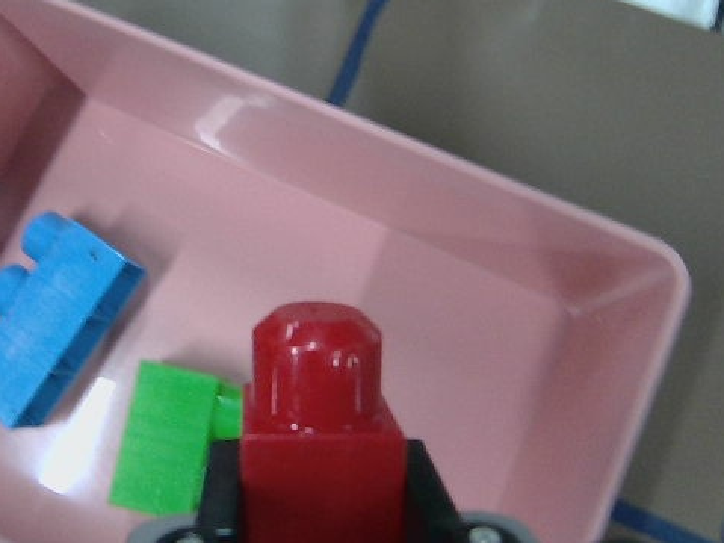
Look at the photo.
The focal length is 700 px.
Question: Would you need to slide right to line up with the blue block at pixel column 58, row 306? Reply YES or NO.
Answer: NO

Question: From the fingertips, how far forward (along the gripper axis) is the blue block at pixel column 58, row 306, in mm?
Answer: about 176mm

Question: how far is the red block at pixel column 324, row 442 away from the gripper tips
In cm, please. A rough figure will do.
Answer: about 3cm

